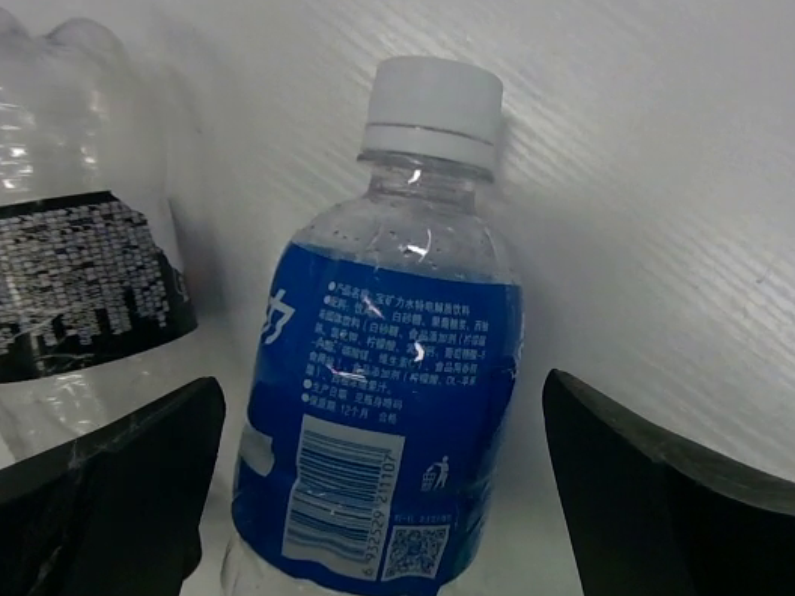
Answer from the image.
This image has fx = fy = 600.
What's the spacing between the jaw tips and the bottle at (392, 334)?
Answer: roughly 0.038 m
